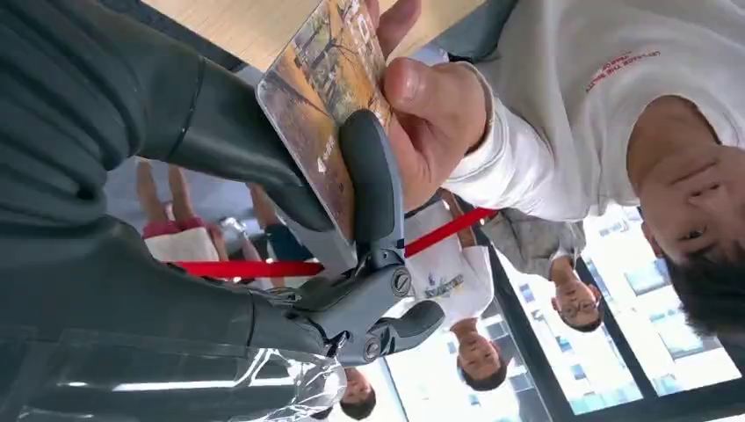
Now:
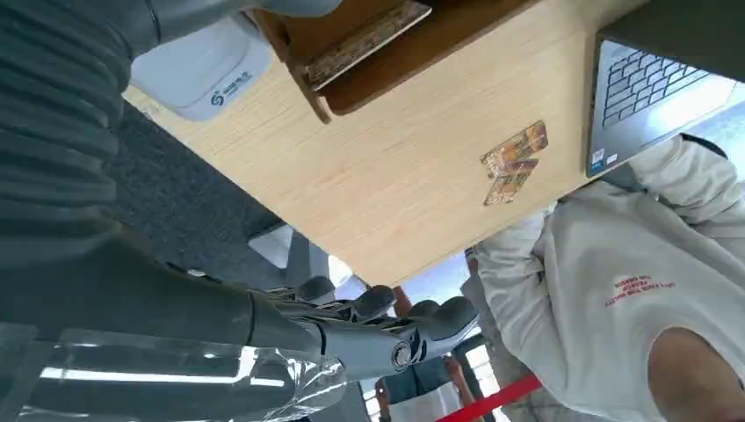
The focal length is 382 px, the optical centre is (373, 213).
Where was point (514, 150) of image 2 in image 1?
out of view
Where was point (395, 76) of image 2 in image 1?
out of view
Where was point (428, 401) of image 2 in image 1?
[418, 220]
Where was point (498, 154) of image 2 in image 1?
out of view
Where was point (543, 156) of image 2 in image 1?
out of view
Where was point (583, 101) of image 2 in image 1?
out of view
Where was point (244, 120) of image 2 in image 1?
out of view
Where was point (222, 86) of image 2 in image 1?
out of view
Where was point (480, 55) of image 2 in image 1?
out of view
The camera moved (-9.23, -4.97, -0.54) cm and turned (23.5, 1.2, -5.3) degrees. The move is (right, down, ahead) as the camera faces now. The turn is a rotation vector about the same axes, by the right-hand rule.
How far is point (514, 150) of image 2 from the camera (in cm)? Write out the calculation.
Match in image 1: out of view, so can't triangulate
Depth by eye: about 48.3 cm
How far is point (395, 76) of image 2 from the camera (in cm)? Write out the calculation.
Match in image 1: out of view, so can't triangulate
Depth by eye: about 18.2 cm
